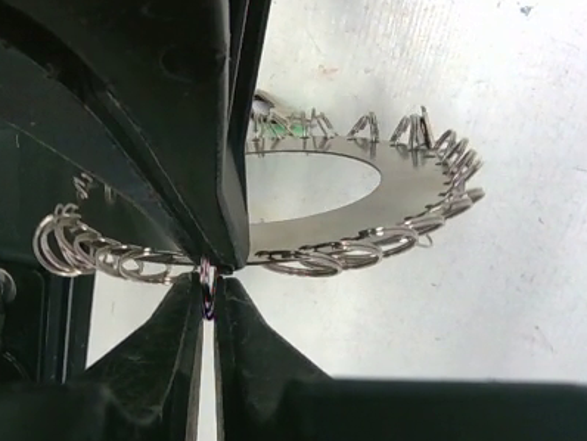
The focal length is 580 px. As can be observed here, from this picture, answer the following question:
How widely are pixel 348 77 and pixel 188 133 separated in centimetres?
26.7

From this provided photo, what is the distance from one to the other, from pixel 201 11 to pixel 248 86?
0.073m

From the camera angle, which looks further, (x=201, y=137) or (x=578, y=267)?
(x=578, y=267)

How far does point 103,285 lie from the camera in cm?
39.9

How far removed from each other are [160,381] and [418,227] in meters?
0.110

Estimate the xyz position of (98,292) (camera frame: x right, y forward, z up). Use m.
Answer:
(-0.140, 0.401, -0.052)

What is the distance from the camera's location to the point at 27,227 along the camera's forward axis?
387 mm

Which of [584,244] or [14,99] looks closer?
[14,99]

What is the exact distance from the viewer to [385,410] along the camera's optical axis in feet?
0.110

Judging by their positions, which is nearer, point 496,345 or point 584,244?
point 584,244

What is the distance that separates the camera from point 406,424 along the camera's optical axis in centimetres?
3.3

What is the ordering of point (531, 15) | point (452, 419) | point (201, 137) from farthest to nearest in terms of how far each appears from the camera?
1. point (531, 15)
2. point (201, 137)
3. point (452, 419)

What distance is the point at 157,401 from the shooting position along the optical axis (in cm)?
7.1

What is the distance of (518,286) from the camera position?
37.8 centimetres

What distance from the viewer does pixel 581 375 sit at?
396 mm

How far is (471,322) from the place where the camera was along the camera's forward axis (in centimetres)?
38.9

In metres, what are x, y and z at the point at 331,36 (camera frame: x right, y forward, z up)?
(0.021, 0.334, 0.105)

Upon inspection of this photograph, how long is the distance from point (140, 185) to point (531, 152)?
0.298m

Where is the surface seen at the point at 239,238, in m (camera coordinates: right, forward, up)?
(-0.012, 0.129, -0.004)

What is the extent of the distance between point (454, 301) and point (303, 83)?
0.552 feet

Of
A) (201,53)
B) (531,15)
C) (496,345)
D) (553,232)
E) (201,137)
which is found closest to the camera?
(201,53)

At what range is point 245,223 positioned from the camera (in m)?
0.141

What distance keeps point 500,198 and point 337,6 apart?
148 mm
